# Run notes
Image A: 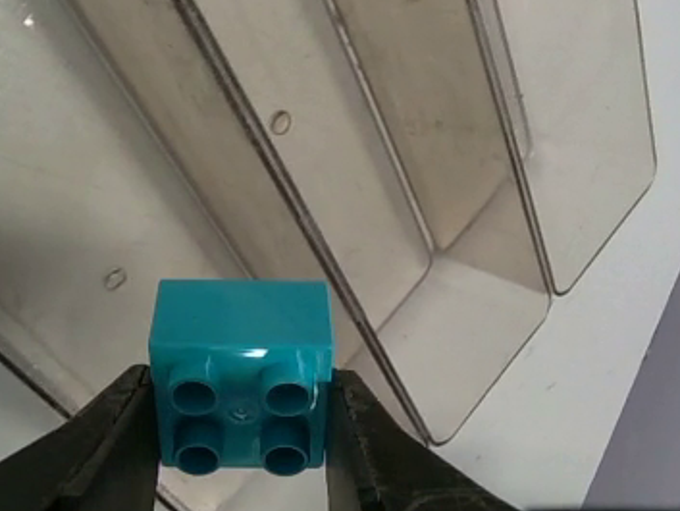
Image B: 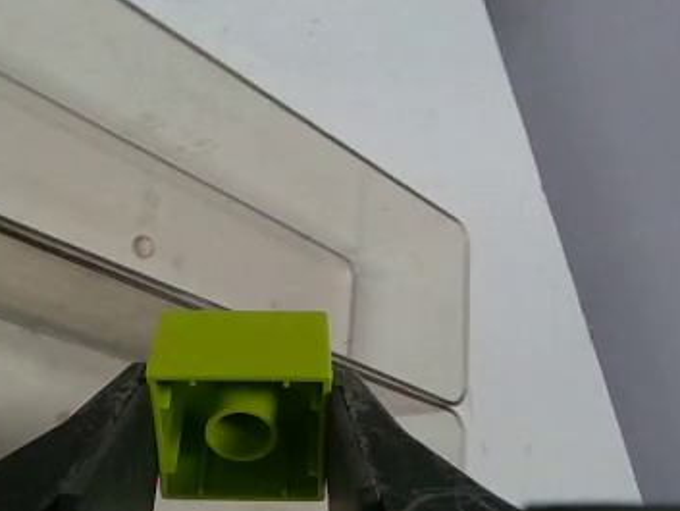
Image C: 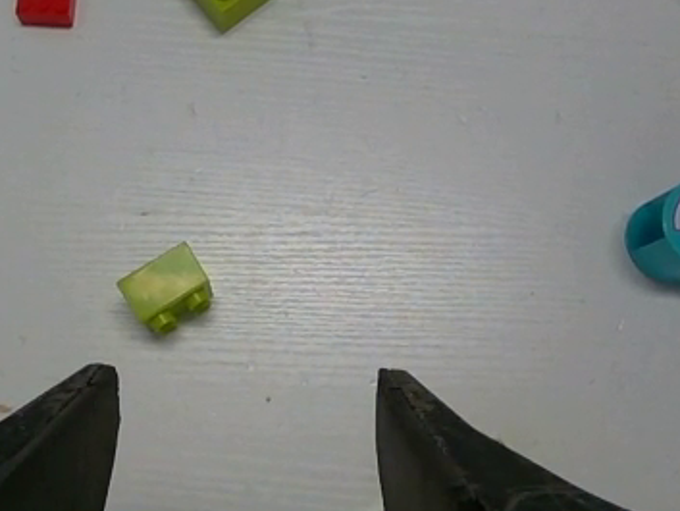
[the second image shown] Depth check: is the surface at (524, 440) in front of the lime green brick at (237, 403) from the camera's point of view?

Nope.

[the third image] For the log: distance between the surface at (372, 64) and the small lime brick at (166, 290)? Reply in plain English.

About 145 millimetres.

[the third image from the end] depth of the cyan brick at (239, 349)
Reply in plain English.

Estimated at 125 millimetres.

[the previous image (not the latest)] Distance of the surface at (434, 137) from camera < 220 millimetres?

Nope.

